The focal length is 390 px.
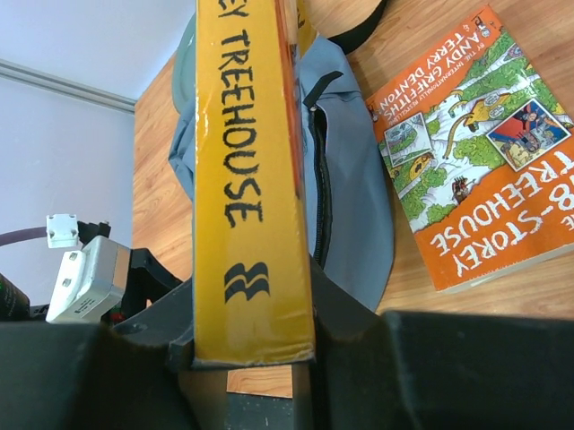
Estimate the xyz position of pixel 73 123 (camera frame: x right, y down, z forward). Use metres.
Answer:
(-0.548, -0.236, 0.946)

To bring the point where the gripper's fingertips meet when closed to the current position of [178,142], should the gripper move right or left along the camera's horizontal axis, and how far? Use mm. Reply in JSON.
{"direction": "left", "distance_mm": 155}

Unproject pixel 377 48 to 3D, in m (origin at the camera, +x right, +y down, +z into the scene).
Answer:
(0.098, -0.182, 0.425)

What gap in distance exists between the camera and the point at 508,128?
0.962 ft

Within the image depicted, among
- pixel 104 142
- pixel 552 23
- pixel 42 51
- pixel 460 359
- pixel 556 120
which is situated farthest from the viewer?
pixel 104 142

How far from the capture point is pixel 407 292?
1.191 feet

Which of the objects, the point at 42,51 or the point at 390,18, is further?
the point at 42,51

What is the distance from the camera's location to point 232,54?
0.308 ft

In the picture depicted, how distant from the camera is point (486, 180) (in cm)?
29.9

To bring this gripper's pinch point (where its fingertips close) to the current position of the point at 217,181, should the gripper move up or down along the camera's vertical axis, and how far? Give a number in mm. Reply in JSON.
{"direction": "up", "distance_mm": 24}

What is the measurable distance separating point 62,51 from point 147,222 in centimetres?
44.6

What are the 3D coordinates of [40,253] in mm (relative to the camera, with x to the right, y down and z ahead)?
(-548, 85, 814)

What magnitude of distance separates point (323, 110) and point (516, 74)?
5.83 inches

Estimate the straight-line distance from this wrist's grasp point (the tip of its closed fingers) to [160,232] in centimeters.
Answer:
69.4

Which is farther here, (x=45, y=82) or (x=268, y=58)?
(x=45, y=82)

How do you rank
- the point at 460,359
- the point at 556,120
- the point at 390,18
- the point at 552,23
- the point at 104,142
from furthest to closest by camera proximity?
the point at 104,142, the point at 390,18, the point at 552,23, the point at 556,120, the point at 460,359

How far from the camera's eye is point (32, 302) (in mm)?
779

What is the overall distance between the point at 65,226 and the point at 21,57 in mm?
849

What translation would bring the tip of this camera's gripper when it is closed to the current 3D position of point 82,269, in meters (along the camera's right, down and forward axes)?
(-0.108, 0.016, 0.077)

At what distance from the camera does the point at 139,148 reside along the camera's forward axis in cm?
96.5

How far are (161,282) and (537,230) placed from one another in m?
0.277

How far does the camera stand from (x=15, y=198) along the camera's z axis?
0.813 m

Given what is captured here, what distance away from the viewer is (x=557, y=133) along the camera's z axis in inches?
10.64

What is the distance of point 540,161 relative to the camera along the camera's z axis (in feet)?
0.904

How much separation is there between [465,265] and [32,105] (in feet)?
3.308

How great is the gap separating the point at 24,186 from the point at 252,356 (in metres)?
0.967

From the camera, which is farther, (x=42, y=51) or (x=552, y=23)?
(x=42, y=51)
